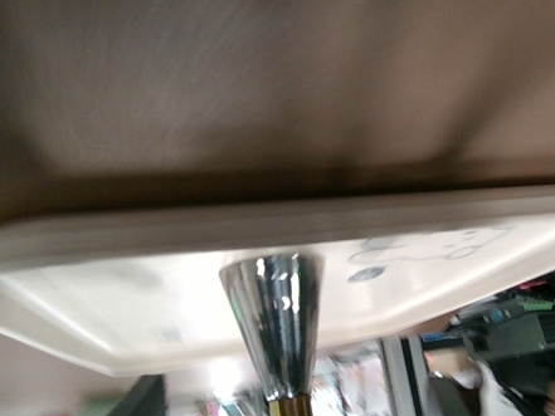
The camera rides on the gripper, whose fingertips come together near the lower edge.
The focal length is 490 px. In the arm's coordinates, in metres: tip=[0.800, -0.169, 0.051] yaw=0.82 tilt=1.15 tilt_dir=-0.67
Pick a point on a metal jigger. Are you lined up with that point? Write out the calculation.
Metal jigger: at (273, 289)
Going straight down, the gripper lands at: (295, 409)
Offset right in the picture ≈ 0.000 m
Offset up in the picture ≈ 0.006 m
Picture right, in the arm's axes = (cos(yaw), sin(yaw)) = (cos(0.82), sin(0.82)) = (0.682, 0.731)
Picture up, in the arm's axes = (-sin(yaw), cos(yaw)) = (-0.731, 0.682)
Move = offset right × picture right + offset up × picture up = 0.000 × (0.682, 0.731) + 0.006 × (-0.731, 0.682) = (-0.004, 0.004) m
Target = tip + move = (0.800, -0.169) + (-0.004, 0.004) = (0.796, -0.165) m
Length of the move = √((-0.004)² + 0.004²) = 0.006 m
Lined up (within 0.02 m)? 0.006 < 0.02, so yes
